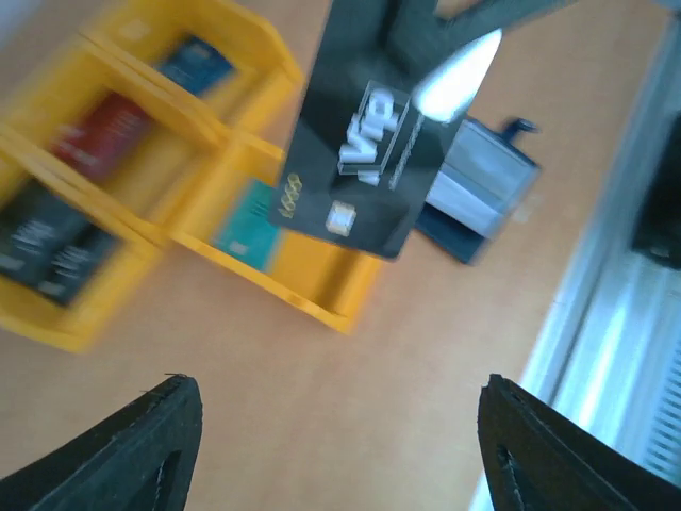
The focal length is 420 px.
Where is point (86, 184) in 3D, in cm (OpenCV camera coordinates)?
(-21.6, -5.8, 35.6)

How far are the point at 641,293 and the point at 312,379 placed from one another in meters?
0.38

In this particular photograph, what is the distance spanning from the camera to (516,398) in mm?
80

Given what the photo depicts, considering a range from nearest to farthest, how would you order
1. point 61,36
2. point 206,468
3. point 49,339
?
1. point 49,339
2. point 206,468
3. point 61,36

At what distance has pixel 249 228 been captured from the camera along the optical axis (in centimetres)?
43.5

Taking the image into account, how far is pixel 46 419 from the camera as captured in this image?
14.99 inches

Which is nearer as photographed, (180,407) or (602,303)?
(180,407)

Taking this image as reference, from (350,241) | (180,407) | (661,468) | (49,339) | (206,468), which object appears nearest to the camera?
(180,407)

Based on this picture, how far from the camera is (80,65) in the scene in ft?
1.31

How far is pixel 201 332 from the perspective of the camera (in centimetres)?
41.2

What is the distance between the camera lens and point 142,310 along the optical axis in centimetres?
41.2

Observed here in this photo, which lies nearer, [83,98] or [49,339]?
[49,339]

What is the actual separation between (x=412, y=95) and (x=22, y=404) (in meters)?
0.45

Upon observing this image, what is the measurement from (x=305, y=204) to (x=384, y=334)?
11.70 inches

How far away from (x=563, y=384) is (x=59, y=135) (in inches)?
22.89

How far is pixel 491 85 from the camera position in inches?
20.08

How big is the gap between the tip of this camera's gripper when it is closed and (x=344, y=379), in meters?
0.33

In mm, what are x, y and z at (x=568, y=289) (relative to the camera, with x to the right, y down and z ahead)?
(255, 40, 456)

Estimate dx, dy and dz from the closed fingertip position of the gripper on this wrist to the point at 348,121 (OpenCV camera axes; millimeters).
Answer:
(3, -77, 43)

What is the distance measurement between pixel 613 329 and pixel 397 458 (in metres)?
0.27

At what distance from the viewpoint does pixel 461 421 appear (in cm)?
41.3

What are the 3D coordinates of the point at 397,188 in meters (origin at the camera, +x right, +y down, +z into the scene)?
(0.022, -0.023, 0.149)

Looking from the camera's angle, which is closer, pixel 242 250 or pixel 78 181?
pixel 78 181

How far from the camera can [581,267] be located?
1.519ft

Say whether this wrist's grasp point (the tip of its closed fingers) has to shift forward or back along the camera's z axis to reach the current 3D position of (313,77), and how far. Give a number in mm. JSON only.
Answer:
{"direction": "forward", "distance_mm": 39}

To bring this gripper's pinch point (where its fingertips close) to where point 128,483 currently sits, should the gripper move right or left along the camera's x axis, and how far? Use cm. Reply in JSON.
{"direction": "left", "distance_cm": 3.3}

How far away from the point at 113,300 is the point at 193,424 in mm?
373
